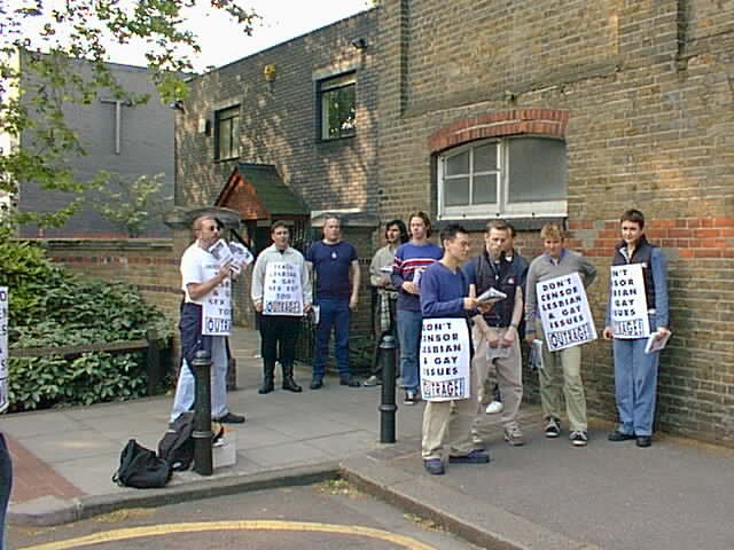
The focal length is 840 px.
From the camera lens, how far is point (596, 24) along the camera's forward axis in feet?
27.6

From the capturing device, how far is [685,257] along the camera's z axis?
24.4 ft

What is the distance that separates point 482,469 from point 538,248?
3.13m

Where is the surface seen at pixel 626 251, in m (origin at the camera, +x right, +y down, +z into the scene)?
(2.27, -0.21, 7.38)

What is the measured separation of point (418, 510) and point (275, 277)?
4.33 metres

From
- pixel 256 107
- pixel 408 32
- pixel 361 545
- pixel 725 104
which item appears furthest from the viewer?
pixel 256 107

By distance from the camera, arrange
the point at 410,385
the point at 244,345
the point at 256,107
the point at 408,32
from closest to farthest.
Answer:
the point at 410,385 → the point at 408,32 → the point at 244,345 → the point at 256,107

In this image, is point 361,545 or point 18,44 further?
point 18,44

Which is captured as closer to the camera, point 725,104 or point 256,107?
point 725,104

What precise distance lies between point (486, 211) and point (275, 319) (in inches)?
109

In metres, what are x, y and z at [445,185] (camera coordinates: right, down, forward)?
(0.97, -1.11, 10.41)

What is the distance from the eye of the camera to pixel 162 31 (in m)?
12.1

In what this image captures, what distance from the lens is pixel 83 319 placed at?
10.7m

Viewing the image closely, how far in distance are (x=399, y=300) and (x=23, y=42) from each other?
719 centimetres

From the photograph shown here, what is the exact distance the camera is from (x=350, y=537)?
5.34 metres

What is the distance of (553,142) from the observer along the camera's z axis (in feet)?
29.6

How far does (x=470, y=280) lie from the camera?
731 centimetres

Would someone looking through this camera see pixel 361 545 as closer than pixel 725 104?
Yes

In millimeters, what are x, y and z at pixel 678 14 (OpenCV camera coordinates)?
(2782, -2331, 7531)

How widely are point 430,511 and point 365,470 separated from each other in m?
0.97

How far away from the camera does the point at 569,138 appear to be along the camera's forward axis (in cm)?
855

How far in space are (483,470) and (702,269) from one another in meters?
2.66

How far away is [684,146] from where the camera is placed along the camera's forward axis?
293 inches
